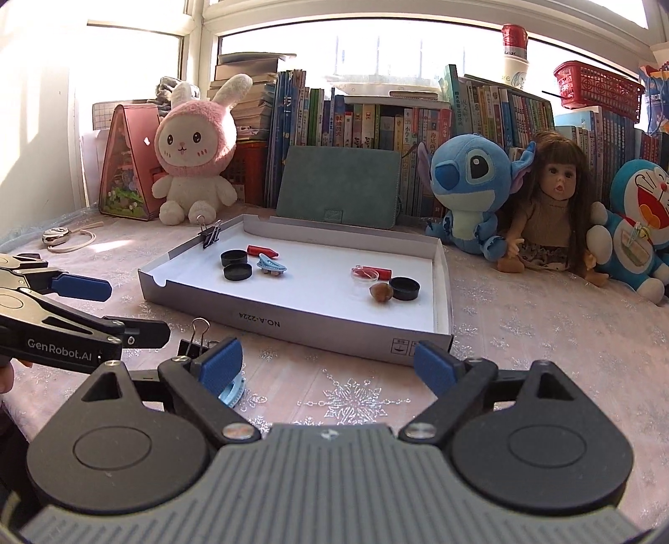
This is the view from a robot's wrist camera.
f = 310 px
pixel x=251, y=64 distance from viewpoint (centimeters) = 55.9
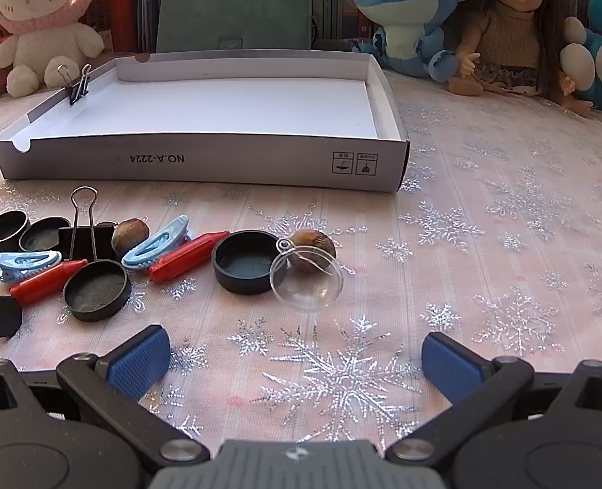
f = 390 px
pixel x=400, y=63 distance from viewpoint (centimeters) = 44.6
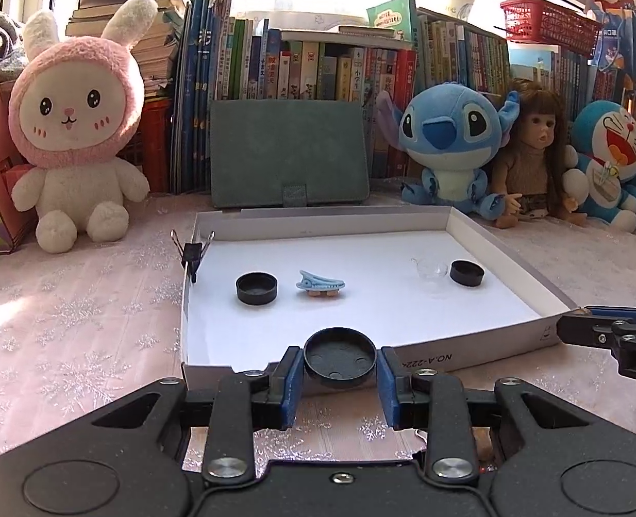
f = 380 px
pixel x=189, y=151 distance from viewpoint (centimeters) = 51.4
